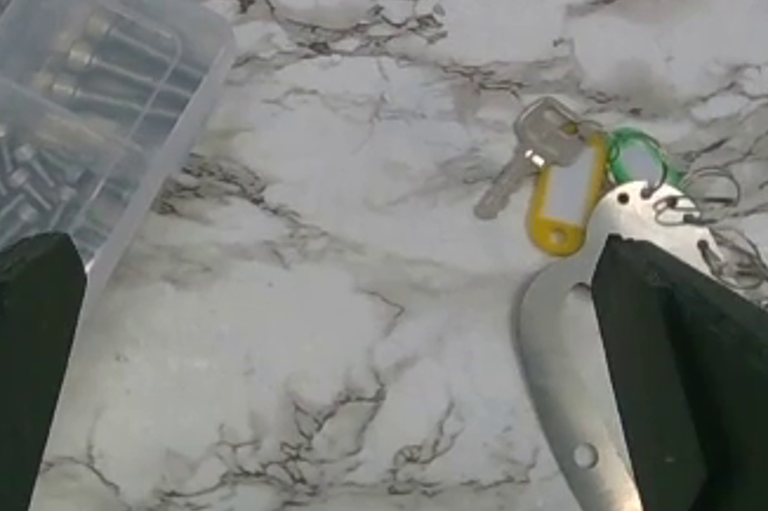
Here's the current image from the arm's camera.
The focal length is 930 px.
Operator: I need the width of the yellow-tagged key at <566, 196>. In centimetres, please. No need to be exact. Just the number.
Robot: 2
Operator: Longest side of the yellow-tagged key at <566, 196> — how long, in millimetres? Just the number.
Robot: 44
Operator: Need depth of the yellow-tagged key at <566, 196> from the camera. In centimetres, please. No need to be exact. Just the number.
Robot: 33
